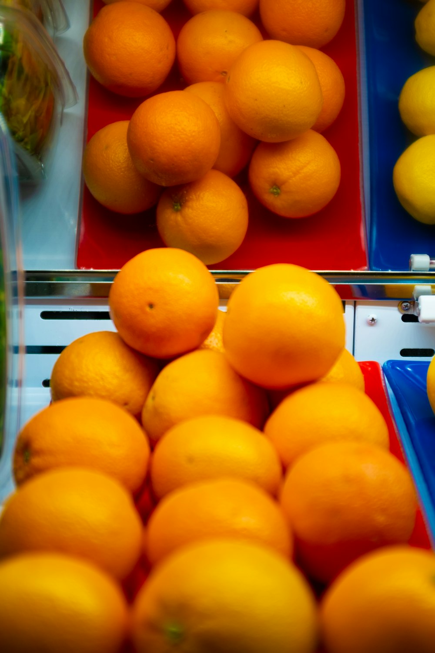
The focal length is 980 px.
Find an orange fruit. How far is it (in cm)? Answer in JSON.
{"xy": [216, 516], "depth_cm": 53.3}
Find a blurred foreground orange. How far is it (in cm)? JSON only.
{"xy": [346, 505], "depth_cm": 56.1}
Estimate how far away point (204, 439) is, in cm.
60.4
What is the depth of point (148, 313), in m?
0.70
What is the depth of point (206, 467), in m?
0.59
